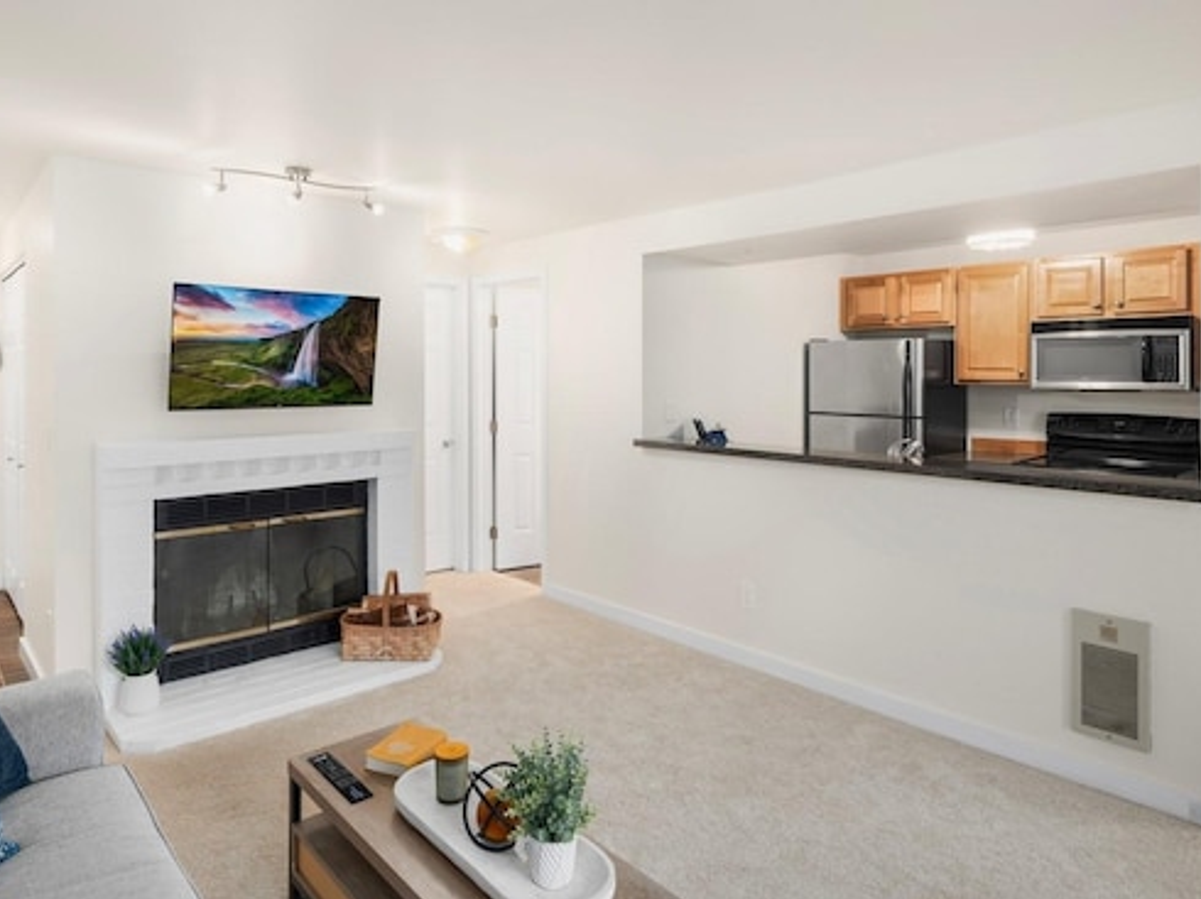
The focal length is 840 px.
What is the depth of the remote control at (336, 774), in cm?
223.8
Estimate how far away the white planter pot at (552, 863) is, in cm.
167.6
